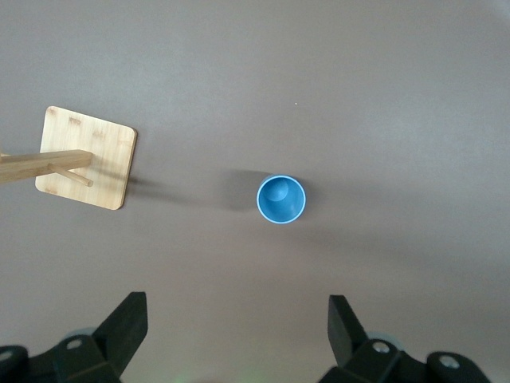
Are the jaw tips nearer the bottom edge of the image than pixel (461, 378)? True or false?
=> False
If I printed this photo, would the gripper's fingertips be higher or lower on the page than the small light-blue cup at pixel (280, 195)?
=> Lower
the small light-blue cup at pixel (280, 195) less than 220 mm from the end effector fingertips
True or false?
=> False
